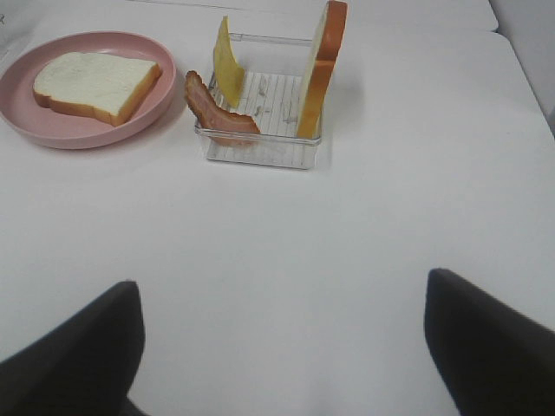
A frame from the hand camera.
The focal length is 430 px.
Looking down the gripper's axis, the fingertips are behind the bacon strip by 14.4 inches.
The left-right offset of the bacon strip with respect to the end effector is 2.5 inches to the left.
